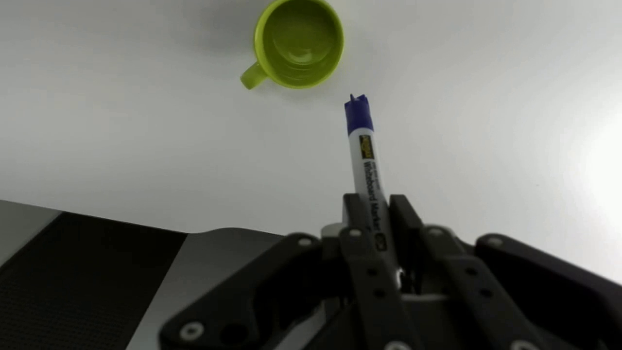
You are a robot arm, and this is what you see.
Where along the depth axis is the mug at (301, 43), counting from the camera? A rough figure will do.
40 cm.
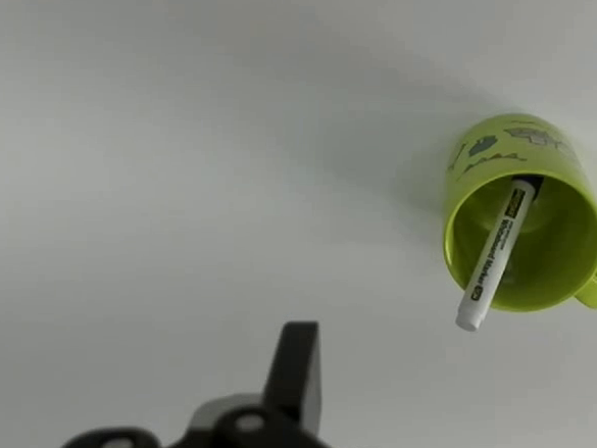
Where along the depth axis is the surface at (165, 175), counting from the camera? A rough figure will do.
51 cm.
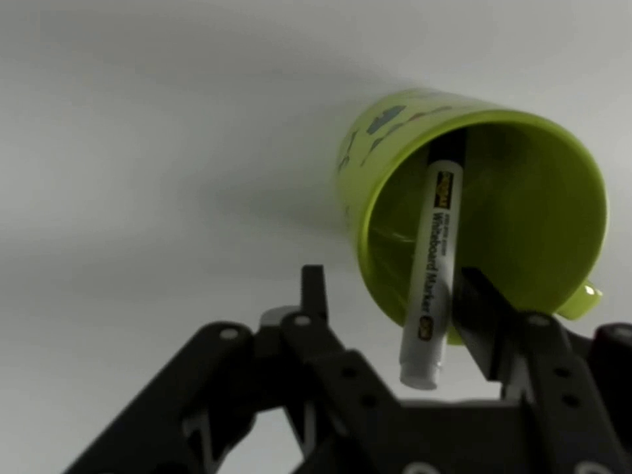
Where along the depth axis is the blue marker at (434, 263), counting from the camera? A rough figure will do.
18 cm.
